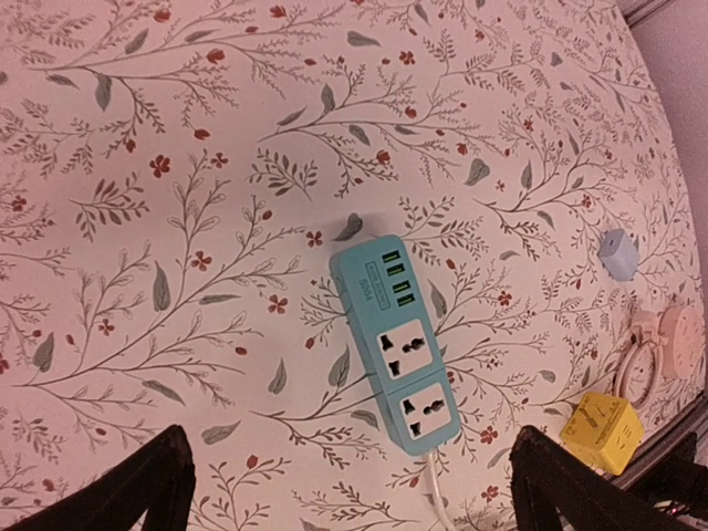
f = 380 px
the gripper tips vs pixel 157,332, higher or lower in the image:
lower
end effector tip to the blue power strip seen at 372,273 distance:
165 mm
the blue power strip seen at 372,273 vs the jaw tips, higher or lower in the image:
higher
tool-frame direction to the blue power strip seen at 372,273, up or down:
down
